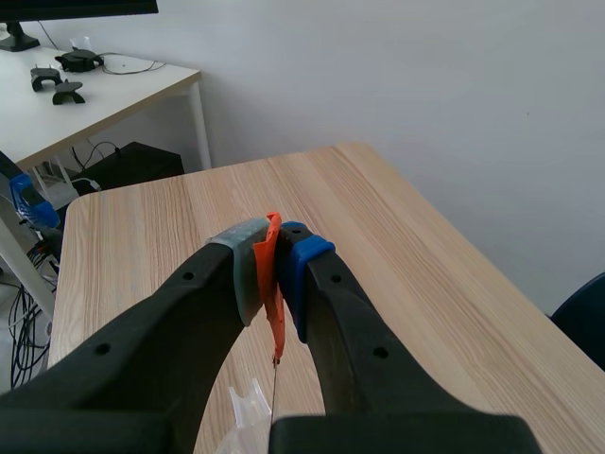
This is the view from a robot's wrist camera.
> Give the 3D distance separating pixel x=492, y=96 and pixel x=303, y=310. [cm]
Around 93.0 centimeters, point to point.
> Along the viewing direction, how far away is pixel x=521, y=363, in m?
Roughly 0.434 meters from the viewpoint.
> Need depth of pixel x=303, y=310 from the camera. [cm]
It's roughly 10.3 centimeters from the lens.
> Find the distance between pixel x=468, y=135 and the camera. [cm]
93.8 centimeters or so.
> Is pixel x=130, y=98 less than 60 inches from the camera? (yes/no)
yes
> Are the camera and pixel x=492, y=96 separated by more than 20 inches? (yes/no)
yes
